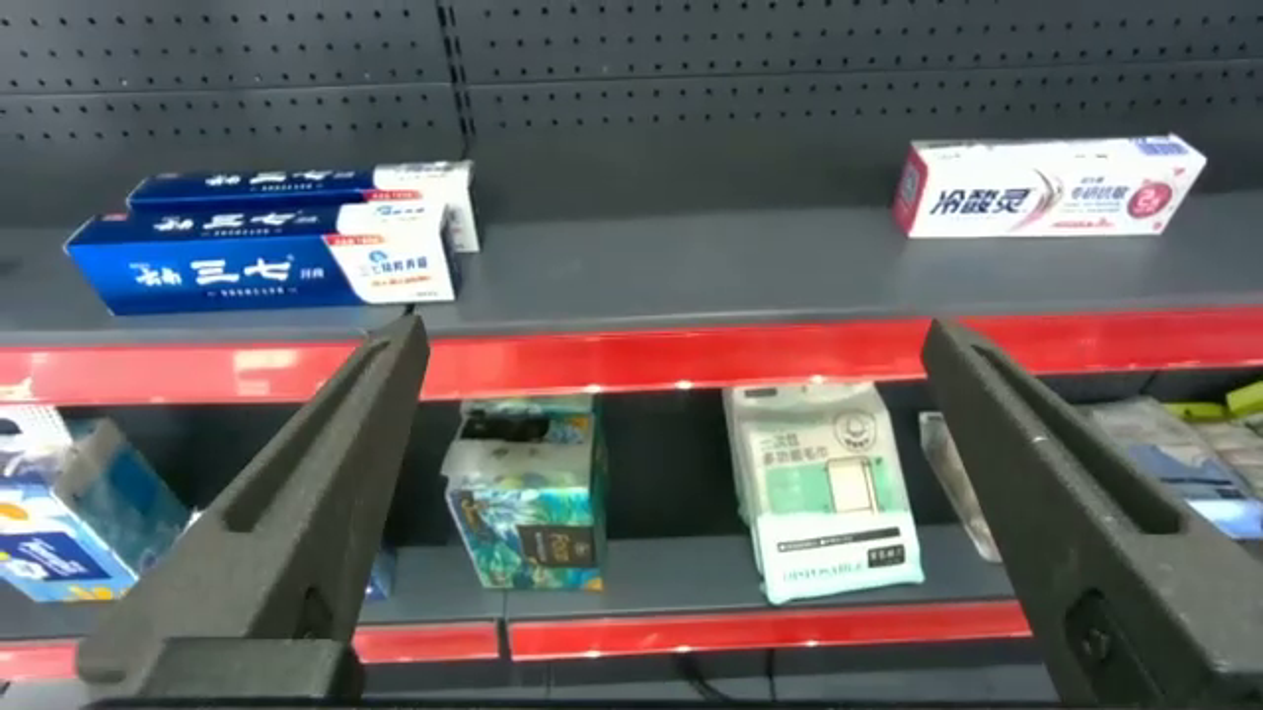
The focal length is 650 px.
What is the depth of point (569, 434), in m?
0.610
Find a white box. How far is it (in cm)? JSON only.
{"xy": [1044, 186], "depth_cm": 43.3}
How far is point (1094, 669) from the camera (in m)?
0.081
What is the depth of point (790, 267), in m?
0.439
